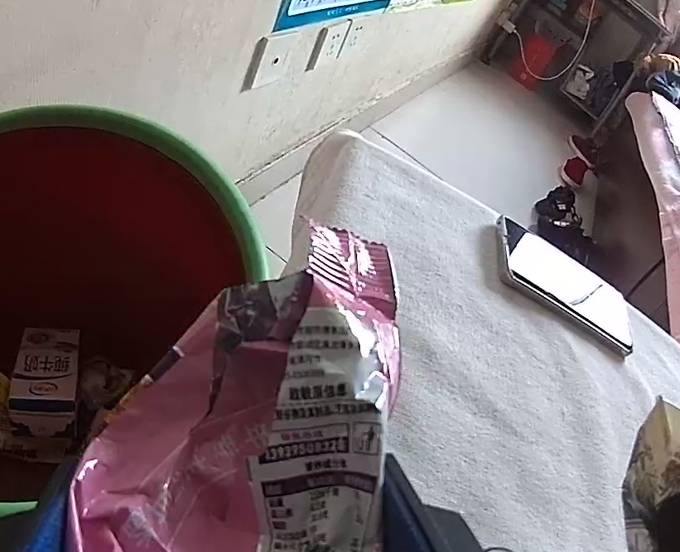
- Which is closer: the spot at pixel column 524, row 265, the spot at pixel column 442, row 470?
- the spot at pixel column 442, row 470
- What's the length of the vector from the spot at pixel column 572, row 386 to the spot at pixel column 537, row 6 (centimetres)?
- 248.5 centimeters
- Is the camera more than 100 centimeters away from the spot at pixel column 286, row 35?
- no
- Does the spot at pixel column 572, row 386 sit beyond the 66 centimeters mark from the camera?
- no
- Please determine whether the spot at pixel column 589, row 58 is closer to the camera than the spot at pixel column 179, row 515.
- no
